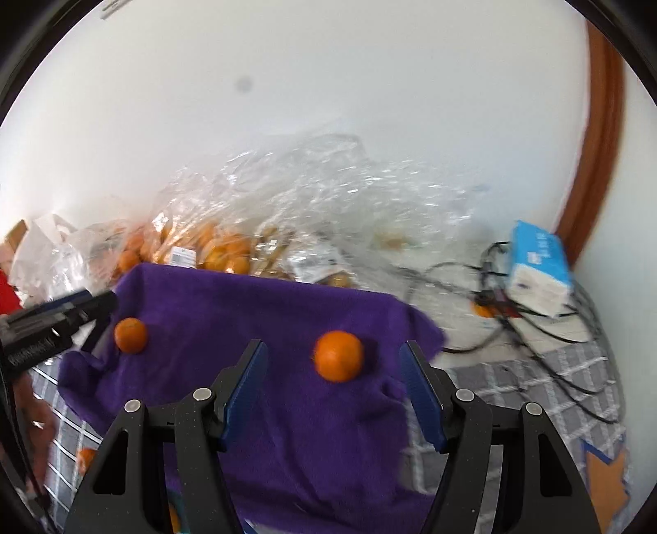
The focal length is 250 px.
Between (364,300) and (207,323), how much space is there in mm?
165

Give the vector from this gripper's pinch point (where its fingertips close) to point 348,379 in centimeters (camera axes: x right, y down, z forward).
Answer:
(1.2, 4.7, 7.1)

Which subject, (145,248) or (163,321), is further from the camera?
(145,248)

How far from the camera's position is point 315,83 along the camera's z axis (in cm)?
24.1

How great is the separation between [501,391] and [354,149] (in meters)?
0.31

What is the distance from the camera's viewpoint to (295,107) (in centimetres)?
26.3

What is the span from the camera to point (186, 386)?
0.617ft

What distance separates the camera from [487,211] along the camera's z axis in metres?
0.34

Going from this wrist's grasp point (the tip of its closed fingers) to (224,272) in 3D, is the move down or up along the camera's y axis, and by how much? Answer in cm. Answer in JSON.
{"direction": "up", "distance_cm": 4.4}

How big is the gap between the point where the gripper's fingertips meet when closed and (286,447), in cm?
10.2

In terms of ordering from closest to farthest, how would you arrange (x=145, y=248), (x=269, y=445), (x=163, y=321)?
(x=269, y=445) → (x=163, y=321) → (x=145, y=248)

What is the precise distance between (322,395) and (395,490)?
0.10m

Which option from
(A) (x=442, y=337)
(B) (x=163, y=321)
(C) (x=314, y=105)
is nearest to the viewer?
(A) (x=442, y=337)

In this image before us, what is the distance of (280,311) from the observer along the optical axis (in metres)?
0.25

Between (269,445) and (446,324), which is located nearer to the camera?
(269,445)

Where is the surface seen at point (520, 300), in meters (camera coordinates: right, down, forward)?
(0.241, 0.027, 0.259)

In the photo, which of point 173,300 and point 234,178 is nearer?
point 173,300

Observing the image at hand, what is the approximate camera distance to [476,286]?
285 mm

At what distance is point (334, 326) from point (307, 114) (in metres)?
0.26

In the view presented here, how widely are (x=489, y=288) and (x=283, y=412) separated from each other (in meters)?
0.28

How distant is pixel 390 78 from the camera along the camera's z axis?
233 millimetres

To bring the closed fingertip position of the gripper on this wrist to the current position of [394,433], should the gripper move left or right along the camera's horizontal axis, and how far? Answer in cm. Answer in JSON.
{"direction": "right", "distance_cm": 4.0}

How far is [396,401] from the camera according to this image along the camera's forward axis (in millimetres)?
156

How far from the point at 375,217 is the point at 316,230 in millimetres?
69

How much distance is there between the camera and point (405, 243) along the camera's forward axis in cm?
30.1

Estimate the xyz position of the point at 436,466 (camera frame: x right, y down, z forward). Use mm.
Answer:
(80, 145, 145)

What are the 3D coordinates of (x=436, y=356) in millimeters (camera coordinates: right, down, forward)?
(98, 73, 219)
